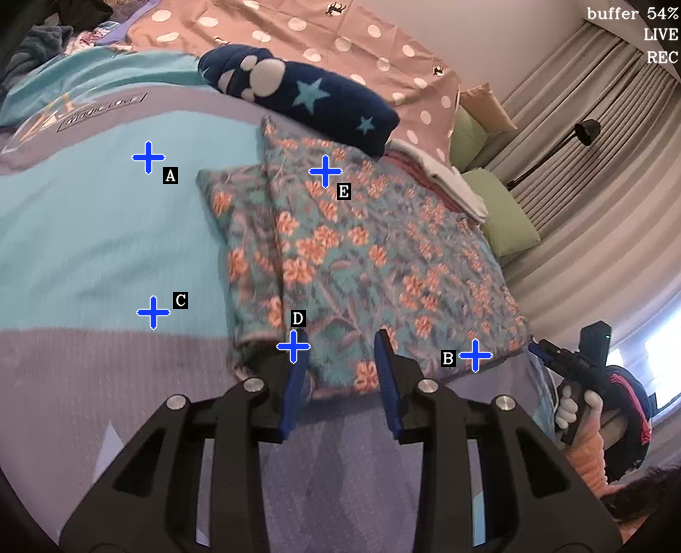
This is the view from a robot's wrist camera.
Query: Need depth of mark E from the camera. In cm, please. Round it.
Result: Approx. 26cm.
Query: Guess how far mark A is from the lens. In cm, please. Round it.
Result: Approx. 17cm.
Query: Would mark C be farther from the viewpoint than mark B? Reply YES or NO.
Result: NO.
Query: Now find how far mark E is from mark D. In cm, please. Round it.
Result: Approx. 21cm.
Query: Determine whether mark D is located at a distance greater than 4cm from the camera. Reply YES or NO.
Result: YES.
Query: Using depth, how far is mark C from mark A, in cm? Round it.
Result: Approx. 15cm.
